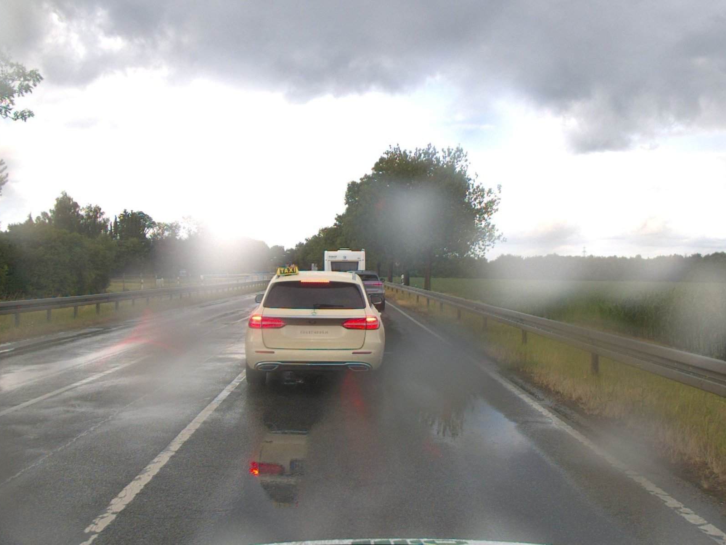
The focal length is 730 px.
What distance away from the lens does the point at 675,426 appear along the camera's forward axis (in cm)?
675

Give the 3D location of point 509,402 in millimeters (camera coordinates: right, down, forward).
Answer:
(1729, 1460, 8650)

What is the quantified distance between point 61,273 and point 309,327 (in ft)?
156

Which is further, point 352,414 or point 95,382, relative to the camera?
point 95,382

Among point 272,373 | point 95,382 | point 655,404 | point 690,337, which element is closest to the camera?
point 655,404

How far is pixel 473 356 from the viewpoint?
1313cm

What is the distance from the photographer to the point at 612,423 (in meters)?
7.33

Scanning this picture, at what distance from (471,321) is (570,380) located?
12286 mm

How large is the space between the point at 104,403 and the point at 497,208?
51.2 m

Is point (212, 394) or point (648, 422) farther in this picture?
point (212, 394)

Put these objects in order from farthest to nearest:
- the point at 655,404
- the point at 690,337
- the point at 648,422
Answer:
the point at 690,337 → the point at 655,404 → the point at 648,422

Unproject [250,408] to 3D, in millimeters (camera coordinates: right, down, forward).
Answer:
(-1302, 1498, 8506)

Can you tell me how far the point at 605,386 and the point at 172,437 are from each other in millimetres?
5348

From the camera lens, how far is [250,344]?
28.9 feet

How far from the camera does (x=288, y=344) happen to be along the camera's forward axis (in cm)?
882

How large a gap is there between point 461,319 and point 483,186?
1466 inches

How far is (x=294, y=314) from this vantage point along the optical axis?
8.84 meters

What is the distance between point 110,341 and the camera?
16.1 m

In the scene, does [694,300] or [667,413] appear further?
[694,300]

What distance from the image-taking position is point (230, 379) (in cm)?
1037

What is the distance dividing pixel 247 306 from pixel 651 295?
2434 centimetres

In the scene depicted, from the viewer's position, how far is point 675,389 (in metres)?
9.19

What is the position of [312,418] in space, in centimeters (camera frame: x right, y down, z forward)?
(-60, 166, 876)
